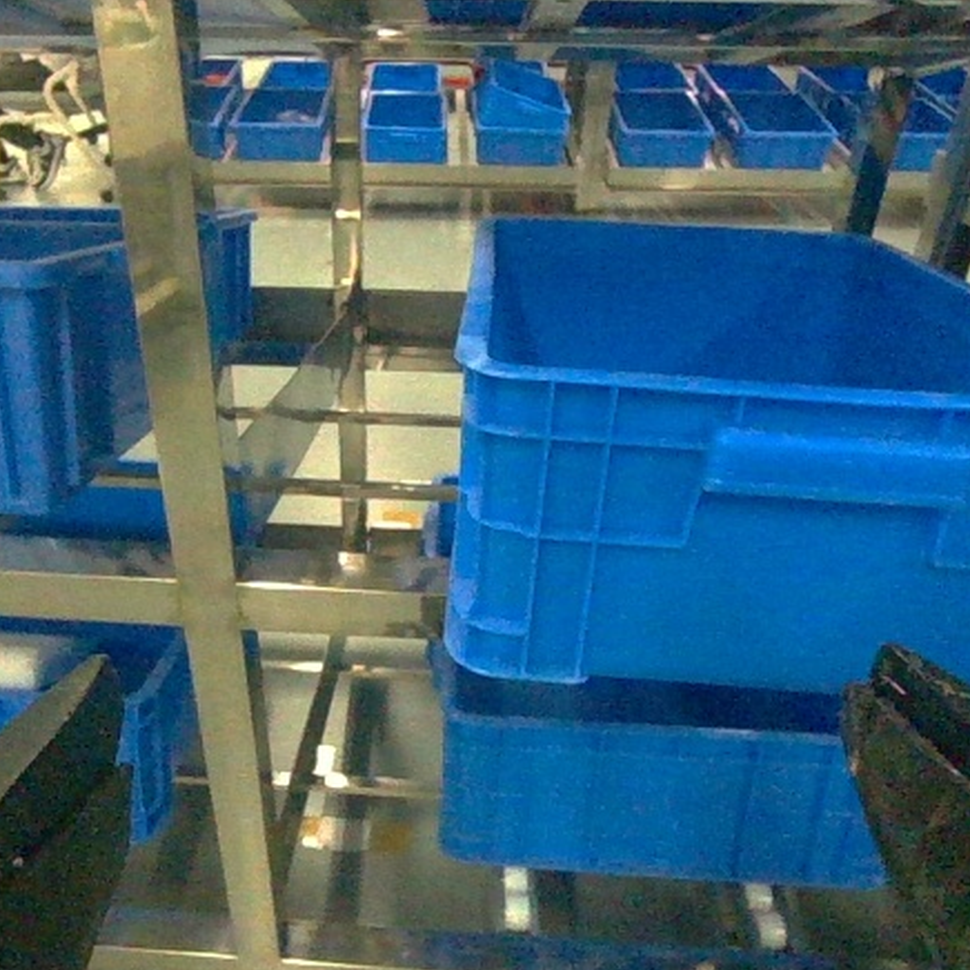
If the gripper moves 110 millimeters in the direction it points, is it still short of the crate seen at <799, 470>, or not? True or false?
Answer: True.
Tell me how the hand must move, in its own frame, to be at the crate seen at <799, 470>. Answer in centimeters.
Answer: 15.2 centimeters right, 12.0 centimeters down, 24.3 centimeters forward.
